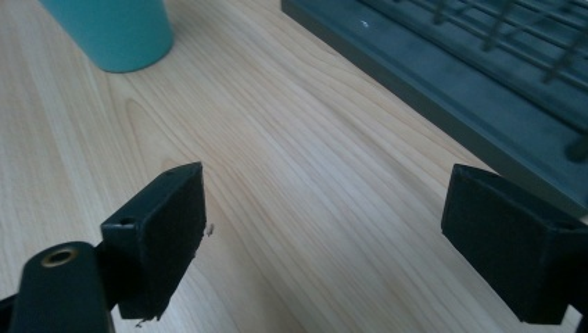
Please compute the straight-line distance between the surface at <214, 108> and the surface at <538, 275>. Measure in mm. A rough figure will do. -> 167
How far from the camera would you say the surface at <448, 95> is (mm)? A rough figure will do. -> 160
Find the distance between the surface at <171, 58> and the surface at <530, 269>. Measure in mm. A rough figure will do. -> 225
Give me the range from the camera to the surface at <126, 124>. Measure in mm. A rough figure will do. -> 180
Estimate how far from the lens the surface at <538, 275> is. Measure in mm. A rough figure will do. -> 64
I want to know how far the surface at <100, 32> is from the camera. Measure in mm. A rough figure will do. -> 179
